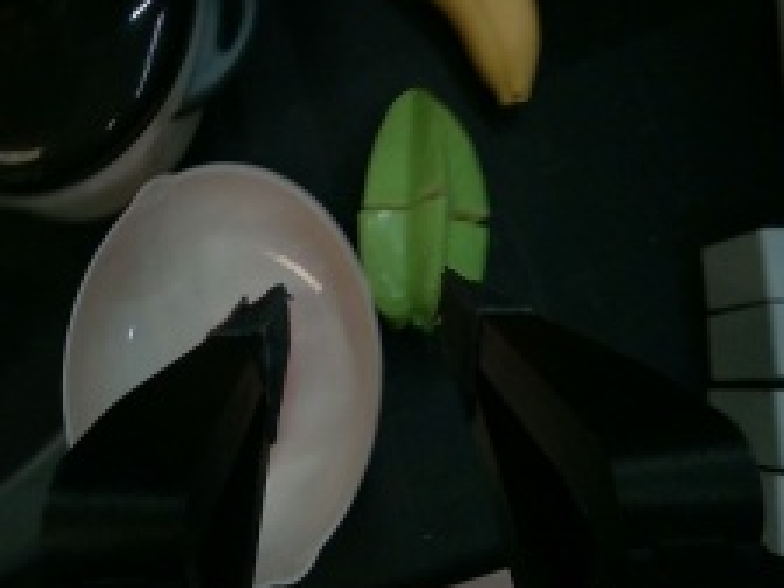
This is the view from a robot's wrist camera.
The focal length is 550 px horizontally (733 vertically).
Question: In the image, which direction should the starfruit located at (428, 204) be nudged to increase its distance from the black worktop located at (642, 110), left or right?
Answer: left

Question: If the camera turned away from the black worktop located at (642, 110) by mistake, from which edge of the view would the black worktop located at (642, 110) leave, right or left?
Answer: right

